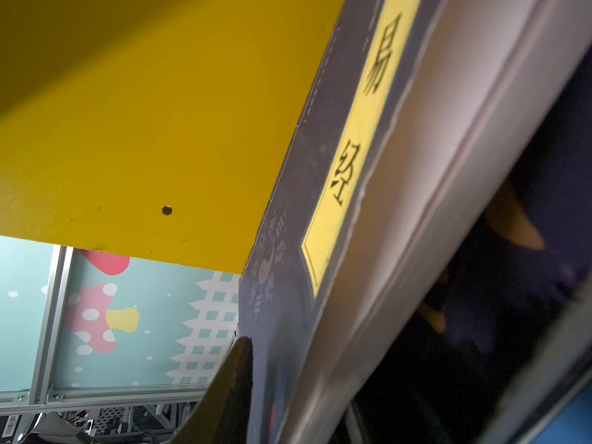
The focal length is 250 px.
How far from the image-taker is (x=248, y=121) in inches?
5.90

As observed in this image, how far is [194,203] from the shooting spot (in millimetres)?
160

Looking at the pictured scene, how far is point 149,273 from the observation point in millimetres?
565

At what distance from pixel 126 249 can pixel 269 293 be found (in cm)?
10.3

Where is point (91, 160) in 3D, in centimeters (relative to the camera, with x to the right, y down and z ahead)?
(-11.2, -3.2, 13.1)

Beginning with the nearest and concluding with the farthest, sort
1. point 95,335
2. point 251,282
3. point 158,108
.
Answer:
1. point 158,108
2. point 251,282
3. point 95,335

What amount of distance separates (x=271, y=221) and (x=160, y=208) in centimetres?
7.0

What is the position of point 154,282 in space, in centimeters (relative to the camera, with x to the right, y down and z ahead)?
(-33.3, 13.1, 57.8)

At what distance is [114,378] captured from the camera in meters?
0.653

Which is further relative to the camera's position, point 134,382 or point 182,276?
point 134,382

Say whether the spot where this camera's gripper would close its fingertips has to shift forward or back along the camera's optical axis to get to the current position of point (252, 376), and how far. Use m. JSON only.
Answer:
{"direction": "back", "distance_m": 0.019}

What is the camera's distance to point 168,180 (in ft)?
0.489

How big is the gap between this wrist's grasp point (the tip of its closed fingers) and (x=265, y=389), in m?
0.013

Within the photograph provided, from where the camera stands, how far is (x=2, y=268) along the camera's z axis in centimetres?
46.2

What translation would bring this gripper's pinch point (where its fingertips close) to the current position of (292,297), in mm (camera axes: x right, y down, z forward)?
(2, -20, 1)

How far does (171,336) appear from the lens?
0.659 meters

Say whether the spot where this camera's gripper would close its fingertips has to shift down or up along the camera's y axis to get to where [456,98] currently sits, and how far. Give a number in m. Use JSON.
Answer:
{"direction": "up", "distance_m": 0.067}

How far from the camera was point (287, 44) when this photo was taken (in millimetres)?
140

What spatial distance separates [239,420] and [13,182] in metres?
0.159

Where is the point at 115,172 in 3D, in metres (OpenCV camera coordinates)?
(-0.103, -0.027, 0.138)

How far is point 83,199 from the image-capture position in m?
0.138

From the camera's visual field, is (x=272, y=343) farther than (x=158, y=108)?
No

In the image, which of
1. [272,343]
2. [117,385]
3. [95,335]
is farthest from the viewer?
[117,385]

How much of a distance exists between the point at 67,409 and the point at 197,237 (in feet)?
2.548

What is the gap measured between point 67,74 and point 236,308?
25.79 inches

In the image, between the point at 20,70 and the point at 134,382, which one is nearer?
the point at 20,70

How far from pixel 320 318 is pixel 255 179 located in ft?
0.383
